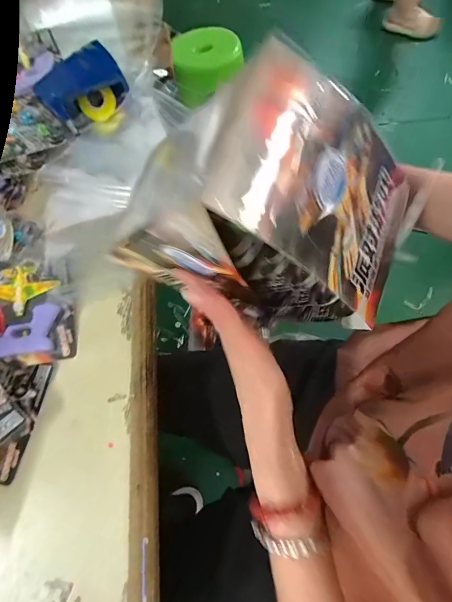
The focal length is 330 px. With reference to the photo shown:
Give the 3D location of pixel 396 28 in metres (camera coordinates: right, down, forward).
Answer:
(0.765, -1.224, 1.461)

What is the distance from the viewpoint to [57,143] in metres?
0.529

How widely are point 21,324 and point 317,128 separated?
399 mm

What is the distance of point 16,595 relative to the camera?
340 mm

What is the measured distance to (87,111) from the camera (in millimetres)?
538

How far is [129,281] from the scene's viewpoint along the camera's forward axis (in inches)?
17.72

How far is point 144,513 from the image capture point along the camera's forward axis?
34.8cm

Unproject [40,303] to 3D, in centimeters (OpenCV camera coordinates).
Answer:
(-24.2, 0.4, 42.4)

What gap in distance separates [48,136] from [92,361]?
0.374 metres

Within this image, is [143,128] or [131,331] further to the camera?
[143,128]

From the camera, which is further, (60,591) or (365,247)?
(60,591)

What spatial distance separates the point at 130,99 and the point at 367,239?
48.6 centimetres

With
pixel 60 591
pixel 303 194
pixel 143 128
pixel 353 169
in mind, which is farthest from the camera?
pixel 143 128

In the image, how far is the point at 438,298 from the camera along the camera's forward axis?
1.077 metres

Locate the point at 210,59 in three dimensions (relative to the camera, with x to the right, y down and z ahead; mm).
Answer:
(-63, -983, 1325)

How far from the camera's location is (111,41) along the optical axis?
61.0 centimetres

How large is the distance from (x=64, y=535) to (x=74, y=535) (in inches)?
0.48

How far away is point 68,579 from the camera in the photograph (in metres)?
0.344

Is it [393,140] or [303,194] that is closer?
[303,194]

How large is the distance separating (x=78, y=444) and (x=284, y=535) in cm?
26.8

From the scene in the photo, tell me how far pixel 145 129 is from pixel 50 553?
22.65 inches

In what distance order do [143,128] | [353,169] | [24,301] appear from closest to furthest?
[353,169], [24,301], [143,128]

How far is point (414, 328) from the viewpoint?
31.5 cm
